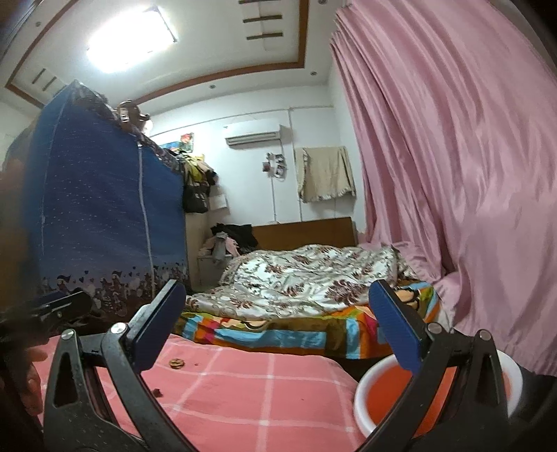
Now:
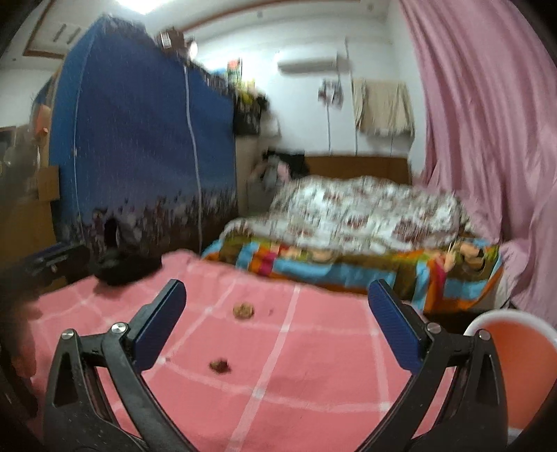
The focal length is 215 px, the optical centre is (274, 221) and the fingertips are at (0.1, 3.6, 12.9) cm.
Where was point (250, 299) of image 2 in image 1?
[183, 355]
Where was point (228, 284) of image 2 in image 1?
[170, 345]
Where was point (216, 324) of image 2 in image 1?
[158, 370]
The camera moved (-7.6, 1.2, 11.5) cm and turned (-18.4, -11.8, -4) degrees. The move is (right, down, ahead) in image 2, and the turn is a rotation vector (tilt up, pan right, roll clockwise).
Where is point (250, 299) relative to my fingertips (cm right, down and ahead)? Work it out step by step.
Match in image 1: (183, 355)
Lens distortion: too large to triangulate
Depth by eye ≈ 30.5 cm
Right of the camera ≈ -3.5 cm
Down from the camera ≈ 11.7 cm
Offset = (right, down, depth) - fingertips = (-3.5, 11.7, 30.5) - (0.1, 3.6, 12.9) = (-3.6, 8.1, 17.6) cm
If I closed now, would that point be between the fingertips? no
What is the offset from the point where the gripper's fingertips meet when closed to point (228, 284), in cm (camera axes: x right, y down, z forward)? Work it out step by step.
Match in image 1: (170, 345)
Lens distortion: too large to triangulate
Depth by eye ≈ 35.1 cm
Right of the camera ≈ -7.8 cm
Down from the camera ≈ 10.9 cm
Offset = (right, down, depth) - fingertips = (-7.8, 10.9, 35.1) - (0.1, 3.6, 12.9) = (-7.9, 7.3, 22.2) cm
If I closed now, would that point be between the fingertips? no
